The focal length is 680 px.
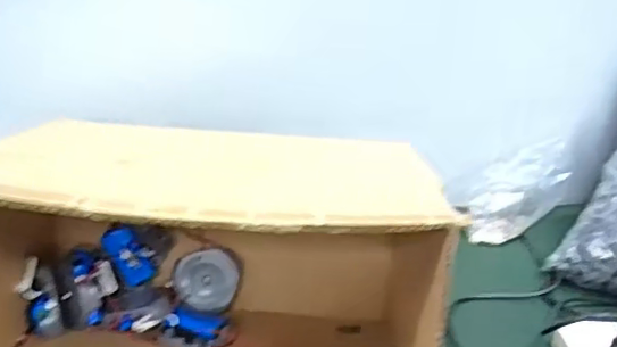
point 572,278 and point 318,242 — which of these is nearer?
point 318,242

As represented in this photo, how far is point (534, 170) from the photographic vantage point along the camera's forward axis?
109.4 centimetres

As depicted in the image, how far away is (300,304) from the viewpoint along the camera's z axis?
82.2 cm

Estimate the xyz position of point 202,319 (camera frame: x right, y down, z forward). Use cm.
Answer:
(-12.0, 16.5, 75.4)

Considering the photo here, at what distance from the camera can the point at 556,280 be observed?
3.176 feet

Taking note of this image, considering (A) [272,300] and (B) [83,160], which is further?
(A) [272,300]

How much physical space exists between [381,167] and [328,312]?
0.747ft

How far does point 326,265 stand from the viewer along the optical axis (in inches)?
32.54

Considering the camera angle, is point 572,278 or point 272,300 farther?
point 572,278

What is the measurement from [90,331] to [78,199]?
0.28m

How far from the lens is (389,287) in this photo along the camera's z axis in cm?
80.9

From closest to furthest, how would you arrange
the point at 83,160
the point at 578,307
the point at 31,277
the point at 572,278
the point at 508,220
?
the point at 83,160 < the point at 31,277 < the point at 578,307 < the point at 572,278 < the point at 508,220

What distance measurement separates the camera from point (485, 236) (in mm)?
1071

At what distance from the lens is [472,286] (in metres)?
1.01

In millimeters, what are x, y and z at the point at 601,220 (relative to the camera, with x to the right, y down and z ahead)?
(410, 67, 965)

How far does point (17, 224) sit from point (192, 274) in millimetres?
207

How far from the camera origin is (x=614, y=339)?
0.77 meters

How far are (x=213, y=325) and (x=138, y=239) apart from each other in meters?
0.14

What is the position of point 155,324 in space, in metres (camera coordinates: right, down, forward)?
(-0.172, 0.169, 0.741)

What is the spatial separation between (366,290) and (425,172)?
8.64 inches

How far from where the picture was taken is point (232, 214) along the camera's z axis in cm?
51.1

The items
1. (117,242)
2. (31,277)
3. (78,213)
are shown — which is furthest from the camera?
(117,242)

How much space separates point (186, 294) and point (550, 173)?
0.62m
